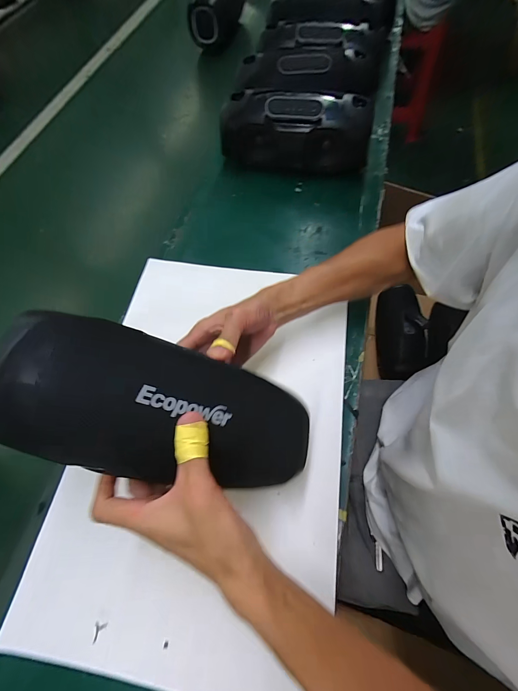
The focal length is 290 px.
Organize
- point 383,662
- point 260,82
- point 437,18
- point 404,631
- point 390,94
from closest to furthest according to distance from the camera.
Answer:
point 383,662 < point 404,631 < point 260,82 < point 390,94 < point 437,18

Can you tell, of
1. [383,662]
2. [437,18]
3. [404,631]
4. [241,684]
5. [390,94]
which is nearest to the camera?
[383,662]

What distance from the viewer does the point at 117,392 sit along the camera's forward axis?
0.897 feet

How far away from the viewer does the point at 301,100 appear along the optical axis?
0.540 meters

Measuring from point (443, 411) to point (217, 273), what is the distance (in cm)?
42.3

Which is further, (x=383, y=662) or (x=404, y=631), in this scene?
(x=404, y=631)

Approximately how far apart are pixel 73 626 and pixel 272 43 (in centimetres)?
105.0

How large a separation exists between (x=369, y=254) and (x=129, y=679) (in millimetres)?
565

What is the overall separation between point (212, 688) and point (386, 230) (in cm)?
57.6

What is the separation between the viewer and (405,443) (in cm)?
42.5

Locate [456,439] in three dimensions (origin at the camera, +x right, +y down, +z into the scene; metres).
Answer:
(0.170, 0.081, 0.252)

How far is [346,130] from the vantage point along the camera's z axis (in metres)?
0.543

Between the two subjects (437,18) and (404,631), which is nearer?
(404,631)

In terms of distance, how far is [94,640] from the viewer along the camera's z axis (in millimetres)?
328

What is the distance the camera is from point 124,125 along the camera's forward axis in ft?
2.945

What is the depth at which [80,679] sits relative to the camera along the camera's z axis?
31.3 centimetres

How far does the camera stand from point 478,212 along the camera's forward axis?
28.3 cm

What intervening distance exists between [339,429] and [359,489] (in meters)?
0.181

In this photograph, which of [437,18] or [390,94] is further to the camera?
[437,18]

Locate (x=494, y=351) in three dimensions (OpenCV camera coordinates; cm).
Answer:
(18.3, 0.4, 22.7)

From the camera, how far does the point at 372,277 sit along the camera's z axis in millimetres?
403

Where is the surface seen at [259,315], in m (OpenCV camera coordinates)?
(0.000, -0.035, 0.350)
